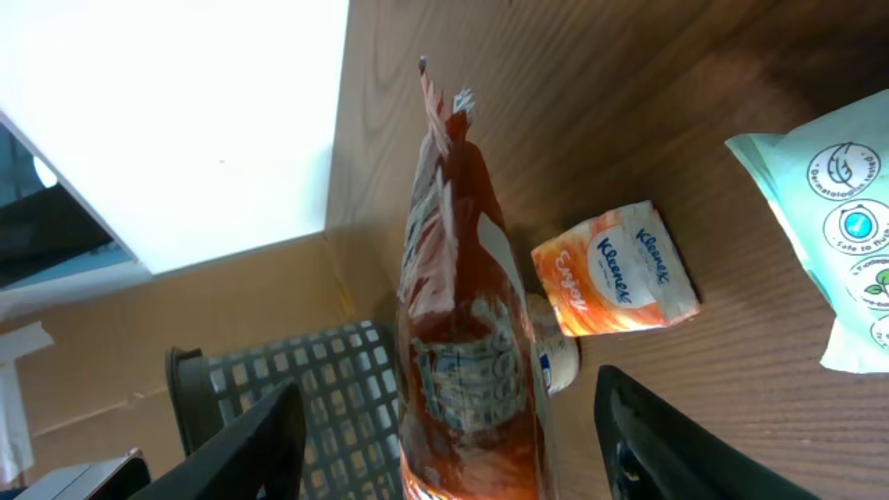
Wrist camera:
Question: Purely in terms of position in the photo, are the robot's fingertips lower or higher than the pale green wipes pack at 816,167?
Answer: lower

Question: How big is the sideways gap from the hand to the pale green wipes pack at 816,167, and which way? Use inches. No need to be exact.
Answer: 4 inches right

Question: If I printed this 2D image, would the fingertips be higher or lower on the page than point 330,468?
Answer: higher

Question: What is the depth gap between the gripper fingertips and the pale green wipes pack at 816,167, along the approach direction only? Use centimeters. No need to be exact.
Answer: 4 centimeters

